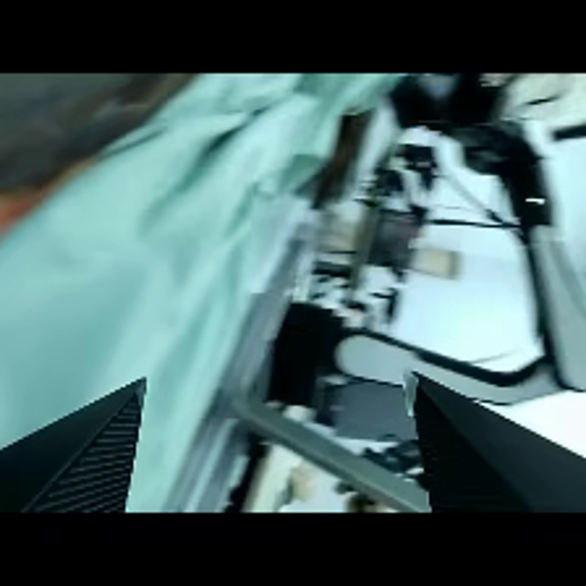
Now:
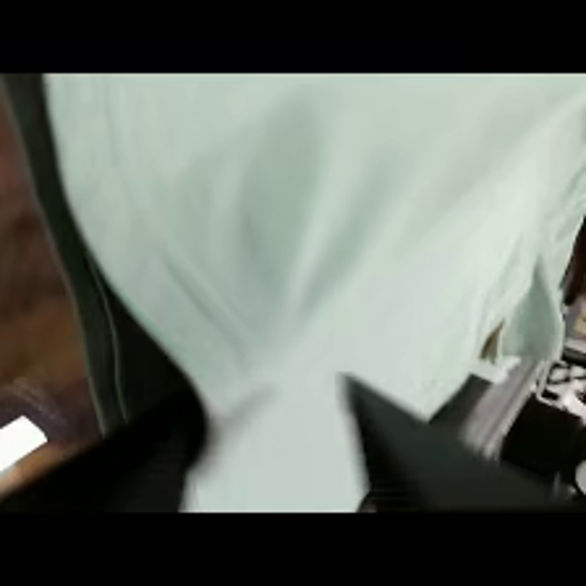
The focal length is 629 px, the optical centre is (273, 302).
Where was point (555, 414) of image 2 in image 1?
[315, 310]
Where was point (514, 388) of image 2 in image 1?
[274, 293]
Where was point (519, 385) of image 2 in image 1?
[279, 290]
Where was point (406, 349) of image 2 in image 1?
[138, 246]
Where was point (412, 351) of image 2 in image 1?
[146, 249]
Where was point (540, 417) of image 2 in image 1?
[302, 316]
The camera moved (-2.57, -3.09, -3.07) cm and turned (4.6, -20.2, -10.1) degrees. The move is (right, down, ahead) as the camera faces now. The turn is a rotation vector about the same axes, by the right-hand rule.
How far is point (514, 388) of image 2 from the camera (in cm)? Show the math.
Match in image 1: (274, 293)
Lens distortion: small
Corrected for the turn = (274, 293) rotated by (-4.6, 20.2, 10.1) degrees = (502, 366)
Parallax in y = 366 - 388 = -22 px
Pixels from centre = 366 - 302 = 64 px
Depth = (focal length × move down - pixels from centre × move ahead) / parallax = (629 × (-3.09) - 64 × (-3.07)) / (-22) = (-1943.61 - (-196.48)) / (-22) = -1747.13 / (-22) = 79.4 cm
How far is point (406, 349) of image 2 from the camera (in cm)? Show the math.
Match in image 1: (138, 246)
Lens distortion: small
Corrected for the turn = (138, 246) rotated by (-4.6, 20.2, 10.1) degrees = (369, 294)
Parallax in y = 294 - 349 = -55 px
Pixels from centre = 294 - 302 = -8 px
Depth = (focal length × move down - pixels from centre × move ahead) / parallax = (629 × (-3.09) - (-8) × (-3.07)) / (-55) = (-1943.61 - 24.56) / (-55) = -1968.17 / (-55) = 35.8 cm
